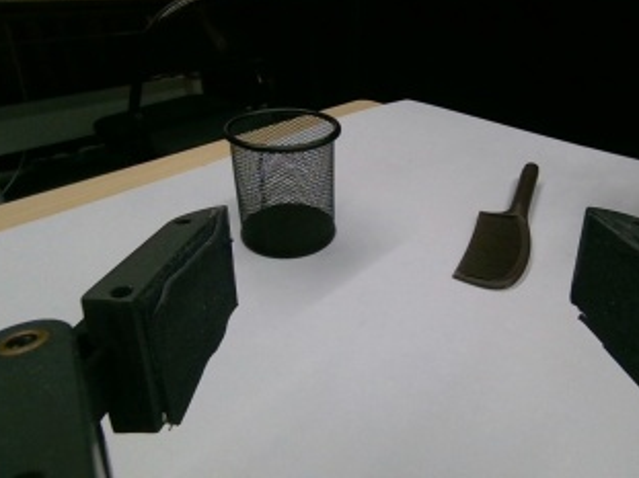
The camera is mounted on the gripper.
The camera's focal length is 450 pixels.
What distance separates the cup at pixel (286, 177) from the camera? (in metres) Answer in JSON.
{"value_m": 0.331}

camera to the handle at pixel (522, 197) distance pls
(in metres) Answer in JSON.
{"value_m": 0.443}

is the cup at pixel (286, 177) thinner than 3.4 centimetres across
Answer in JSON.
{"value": false}

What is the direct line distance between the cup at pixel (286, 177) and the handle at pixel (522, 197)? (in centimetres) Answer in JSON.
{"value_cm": 24.0}

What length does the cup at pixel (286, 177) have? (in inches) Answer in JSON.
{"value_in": 5.0}

